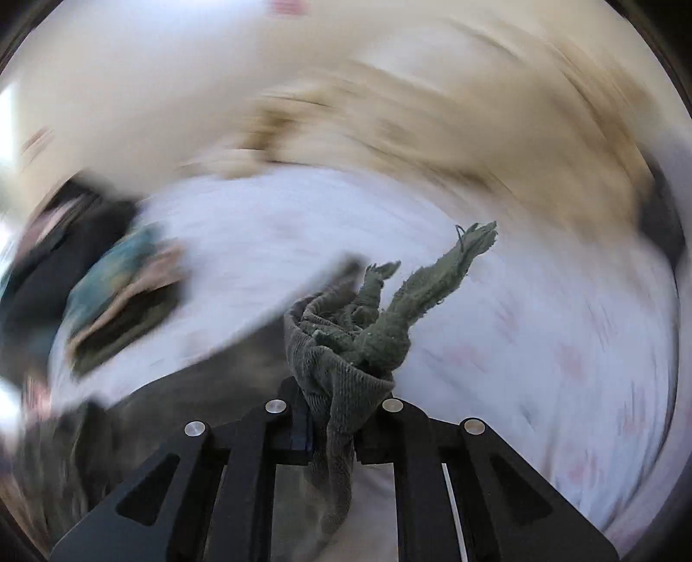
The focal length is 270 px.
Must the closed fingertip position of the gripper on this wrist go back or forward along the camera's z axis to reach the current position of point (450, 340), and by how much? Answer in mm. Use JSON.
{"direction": "forward", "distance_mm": 135}

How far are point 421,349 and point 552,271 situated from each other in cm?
25.0

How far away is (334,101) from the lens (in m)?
0.693

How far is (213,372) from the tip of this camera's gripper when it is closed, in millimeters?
228

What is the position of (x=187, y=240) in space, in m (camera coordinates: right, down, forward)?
(-0.400, -0.126, 0.632)

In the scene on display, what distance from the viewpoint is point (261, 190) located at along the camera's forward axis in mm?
721

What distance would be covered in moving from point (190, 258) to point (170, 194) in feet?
2.899

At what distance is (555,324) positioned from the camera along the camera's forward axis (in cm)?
24.7

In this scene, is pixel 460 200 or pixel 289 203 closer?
pixel 460 200

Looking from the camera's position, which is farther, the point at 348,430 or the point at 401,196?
the point at 401,196

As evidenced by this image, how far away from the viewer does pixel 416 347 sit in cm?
26.8

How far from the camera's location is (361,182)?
1.950 feet

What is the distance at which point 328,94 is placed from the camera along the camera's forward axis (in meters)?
0.715

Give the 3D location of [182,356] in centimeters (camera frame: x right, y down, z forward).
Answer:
(-24.1, 10.9, 36.2)

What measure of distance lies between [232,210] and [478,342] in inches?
26.34

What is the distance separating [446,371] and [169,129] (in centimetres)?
172.8

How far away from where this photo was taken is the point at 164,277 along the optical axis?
1.394 ft

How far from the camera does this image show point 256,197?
693 mm

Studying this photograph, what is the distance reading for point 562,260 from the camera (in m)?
0.300

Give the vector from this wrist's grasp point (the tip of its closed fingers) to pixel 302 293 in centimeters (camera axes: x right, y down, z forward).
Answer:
(-4.9, -2.8, 25.8)

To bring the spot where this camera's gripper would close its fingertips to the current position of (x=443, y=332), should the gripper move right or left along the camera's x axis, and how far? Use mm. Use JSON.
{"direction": "right", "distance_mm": 118}

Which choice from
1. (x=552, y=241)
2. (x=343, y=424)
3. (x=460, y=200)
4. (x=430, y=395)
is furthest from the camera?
(x=460, y=200)

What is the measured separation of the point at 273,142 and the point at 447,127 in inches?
28.19

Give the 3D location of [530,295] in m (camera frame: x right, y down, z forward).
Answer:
(0.260, 0.011, 0.284)

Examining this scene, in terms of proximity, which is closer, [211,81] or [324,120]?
[324,120]

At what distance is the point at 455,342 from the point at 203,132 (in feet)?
5.518

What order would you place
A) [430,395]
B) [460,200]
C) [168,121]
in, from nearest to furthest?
[430,395] → [460,200] → [168,121]
